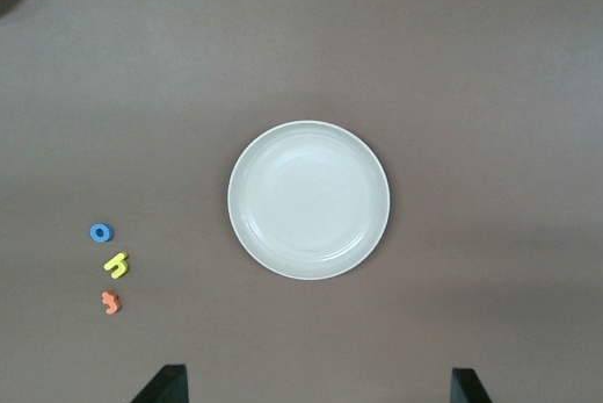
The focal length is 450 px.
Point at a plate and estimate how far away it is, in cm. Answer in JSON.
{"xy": [307, 195], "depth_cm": 57.0}
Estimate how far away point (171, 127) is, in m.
0.560
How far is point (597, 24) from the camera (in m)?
0.531
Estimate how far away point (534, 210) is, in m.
0.575
